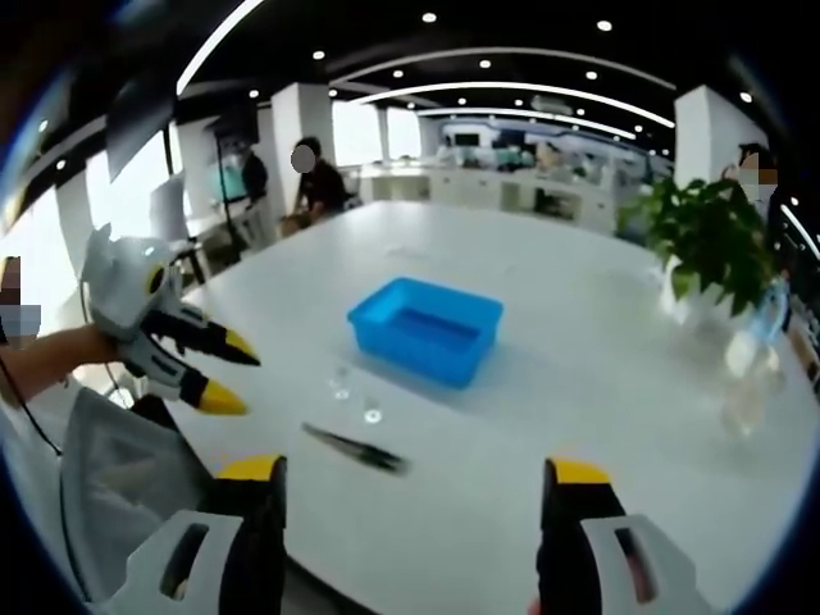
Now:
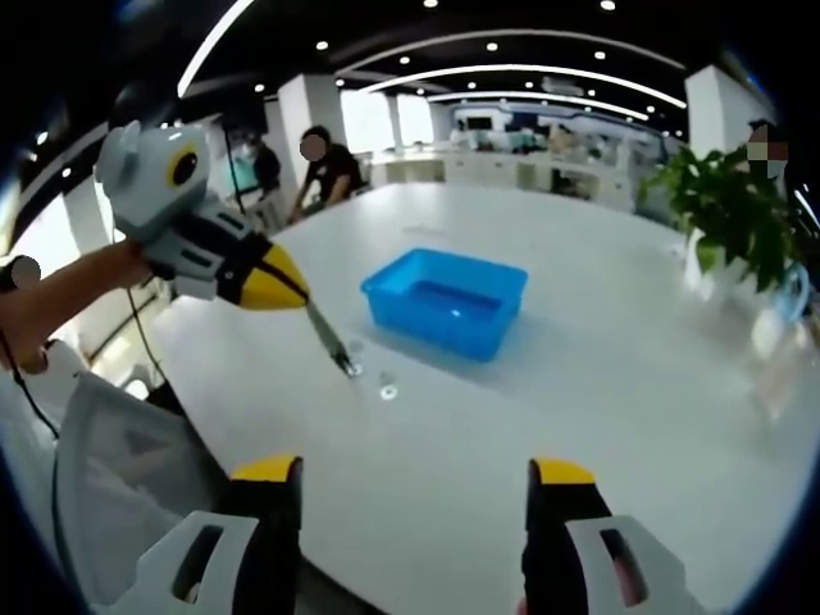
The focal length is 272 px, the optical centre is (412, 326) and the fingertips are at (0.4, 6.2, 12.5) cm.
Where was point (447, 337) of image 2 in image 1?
[427, 364]
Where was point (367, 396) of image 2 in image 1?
[352, 419]
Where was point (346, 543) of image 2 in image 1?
[335, 551]
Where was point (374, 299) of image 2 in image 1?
[359, 327]
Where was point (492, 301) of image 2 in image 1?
[470, 331]
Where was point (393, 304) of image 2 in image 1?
[377, 332]
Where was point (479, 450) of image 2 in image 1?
[458, 469]
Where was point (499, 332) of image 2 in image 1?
[476, 360]
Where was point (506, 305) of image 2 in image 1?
[483, 335]
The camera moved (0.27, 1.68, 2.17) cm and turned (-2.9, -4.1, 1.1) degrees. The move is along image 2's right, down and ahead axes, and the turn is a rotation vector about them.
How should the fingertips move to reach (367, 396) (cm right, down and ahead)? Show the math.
In image 1: (352, 419)
Lens distortion: small
Without the rotation = (352, 419) rotated by (2.9, 4.1, -1.1) degrees = (375, 404)
Parallax in x = 375 - 367 = 8 px, too small to triangulate
Depth by eye ≈ 26.0 cm
Right of the camera ≈ -4.5 cm
Down from the camera ≈ 6.9 cm
Offset = (right, down, depth) - fingertips = (-4.5, 6.9, 26.0) - (0.4, 6.2, 12.5) = (-4.9, 0.7, 13.5) cm
Between the fingers? no
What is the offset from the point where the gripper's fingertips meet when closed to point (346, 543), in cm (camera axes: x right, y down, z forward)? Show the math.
In image 1: (335, 551)
Lens distortion: too large to triangulate
Depth by eye ≈ 15.0 cm
Right of the camera ≈ -4.9 cm
Down from the camera ≈ 16.1 cm
Offset = (right, down, depth) - fingertips = (-4.9, 16.1, 15.0) - (0.4, 6.2, 12.5) = (-5.3, 9.9, 2.5) cm
Between the fingers? no
